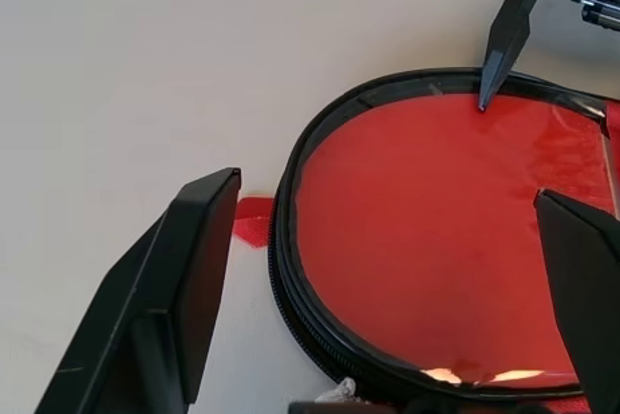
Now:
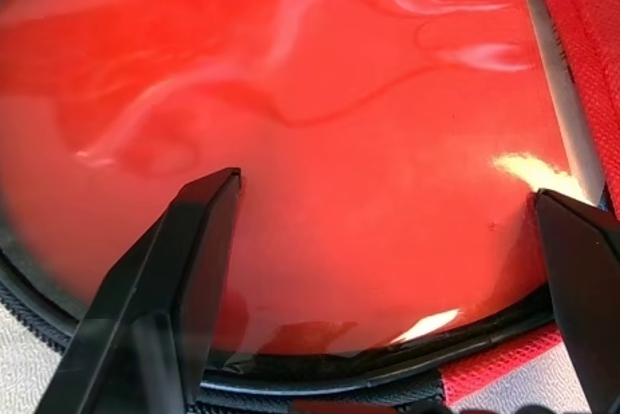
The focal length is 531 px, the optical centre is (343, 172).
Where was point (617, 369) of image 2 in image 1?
on the gripper
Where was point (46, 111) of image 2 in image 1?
[328, 215]
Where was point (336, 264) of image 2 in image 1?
[485, 333]
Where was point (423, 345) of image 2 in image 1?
[534, 392]
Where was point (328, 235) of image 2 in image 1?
[482, 315]
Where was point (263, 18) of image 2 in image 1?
[458, 181]
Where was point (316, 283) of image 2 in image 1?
[471, 342]
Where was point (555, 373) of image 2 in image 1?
out of view
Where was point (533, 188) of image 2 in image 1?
out of view
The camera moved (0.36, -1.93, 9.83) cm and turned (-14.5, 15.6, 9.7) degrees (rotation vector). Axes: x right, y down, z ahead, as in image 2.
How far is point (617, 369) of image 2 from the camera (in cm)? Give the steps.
In image 1: it moves with the camera, so can't triangulate
Depth ~ 8.8 cm
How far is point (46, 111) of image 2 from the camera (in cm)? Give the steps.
In image 1: (328, 215)
Lens distortion: small
Corrected for the turn = (328, 215) rotated by (14.5, -15.6, -9.7) degrees = (174, 93)
Shift in x = 174 - 46 = 128 px
Pixels from centre = 174 - 343 = -169 px
Depth = (focal length * move right - pixels from centre * move ahead) / shift = (531 * 0.36 - (-169) * 9.83) / 128 = (191.16 - (-1661.27)) / 128 = 1852.43 / 128 = 14.5 cm
